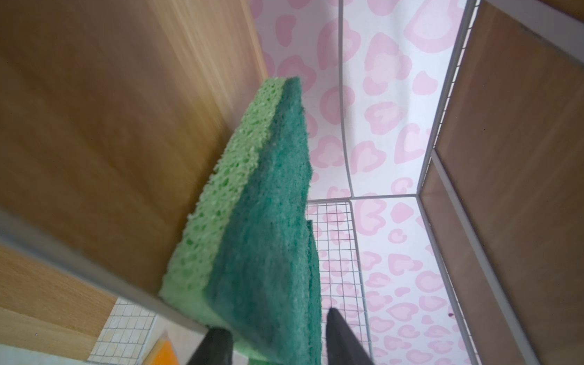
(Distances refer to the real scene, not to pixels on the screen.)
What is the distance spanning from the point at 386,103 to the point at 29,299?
49.1 cm

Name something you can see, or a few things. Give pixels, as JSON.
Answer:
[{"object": "green sponge", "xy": [266, 232]}]

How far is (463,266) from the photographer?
217 millimetres

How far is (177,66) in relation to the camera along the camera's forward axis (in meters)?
0.083

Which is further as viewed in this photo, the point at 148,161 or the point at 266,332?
the point at 266,332

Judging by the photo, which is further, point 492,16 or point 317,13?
point 317,13

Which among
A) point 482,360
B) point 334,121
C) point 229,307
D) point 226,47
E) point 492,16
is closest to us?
point 229,307

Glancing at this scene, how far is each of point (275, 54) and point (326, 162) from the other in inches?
7.68

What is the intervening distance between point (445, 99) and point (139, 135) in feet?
0.810

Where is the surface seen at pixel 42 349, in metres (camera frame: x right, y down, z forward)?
(-0.244, 0.153, 0.208)

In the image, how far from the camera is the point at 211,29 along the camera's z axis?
11.3 cm

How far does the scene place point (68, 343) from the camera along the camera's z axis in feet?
0.756

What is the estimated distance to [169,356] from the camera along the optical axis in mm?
364

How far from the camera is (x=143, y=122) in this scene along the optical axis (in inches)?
2.56

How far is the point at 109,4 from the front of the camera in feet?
0.191

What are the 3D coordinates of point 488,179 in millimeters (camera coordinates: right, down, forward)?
(138, -2, 174)

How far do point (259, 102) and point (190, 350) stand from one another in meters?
0.513

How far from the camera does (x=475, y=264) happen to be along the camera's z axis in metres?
0.197
